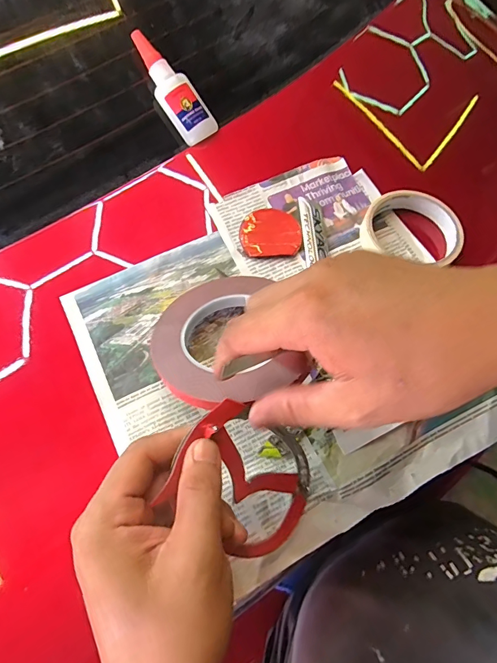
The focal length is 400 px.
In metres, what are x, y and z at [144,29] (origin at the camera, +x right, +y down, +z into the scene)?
(-0.109, -0.317, 0.423)

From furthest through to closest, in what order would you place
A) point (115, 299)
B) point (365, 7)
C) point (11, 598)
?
point (365, 7), point (115, 299), point (11, 598)

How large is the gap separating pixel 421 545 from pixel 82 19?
0.59 m

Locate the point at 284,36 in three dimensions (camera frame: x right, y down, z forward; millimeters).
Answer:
(42, -349, 476)

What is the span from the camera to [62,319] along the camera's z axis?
34.6 centimetres

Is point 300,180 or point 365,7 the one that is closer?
point 300,180

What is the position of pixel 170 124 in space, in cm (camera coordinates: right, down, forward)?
(-8.1, -21.5, 41.9)

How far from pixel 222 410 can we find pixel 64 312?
0.19 metres

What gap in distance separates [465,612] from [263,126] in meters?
2.49

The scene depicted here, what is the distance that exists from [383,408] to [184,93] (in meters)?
0.38

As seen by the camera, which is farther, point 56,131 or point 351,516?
point 56,131

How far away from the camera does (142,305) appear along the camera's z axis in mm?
352

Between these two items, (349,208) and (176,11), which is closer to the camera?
(349,208)

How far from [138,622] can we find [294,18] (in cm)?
59.4

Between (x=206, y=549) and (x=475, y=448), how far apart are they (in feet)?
0.75

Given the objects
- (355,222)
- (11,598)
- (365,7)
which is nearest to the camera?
(11,598)

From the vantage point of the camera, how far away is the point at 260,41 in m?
0.46

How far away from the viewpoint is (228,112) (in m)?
0.43

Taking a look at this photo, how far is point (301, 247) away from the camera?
1.228 feet

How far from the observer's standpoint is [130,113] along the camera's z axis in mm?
412

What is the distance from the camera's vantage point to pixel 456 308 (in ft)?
0.60

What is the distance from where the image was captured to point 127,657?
0.18m

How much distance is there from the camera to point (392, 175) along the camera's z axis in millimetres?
1725
